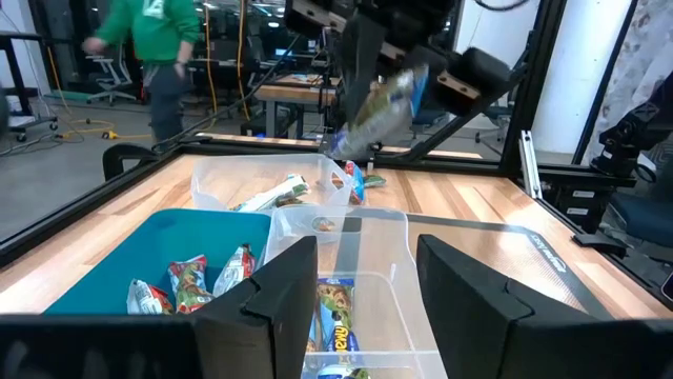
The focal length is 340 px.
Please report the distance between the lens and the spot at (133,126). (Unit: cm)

358.9 centimeters.

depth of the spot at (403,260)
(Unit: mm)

366 millimeters.

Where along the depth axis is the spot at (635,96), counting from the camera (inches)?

98.3 inches.

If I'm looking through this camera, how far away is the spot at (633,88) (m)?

2.527 meters.

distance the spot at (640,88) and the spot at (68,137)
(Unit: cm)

493.7 centimeters.

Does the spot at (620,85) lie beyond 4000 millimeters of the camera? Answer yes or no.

No.

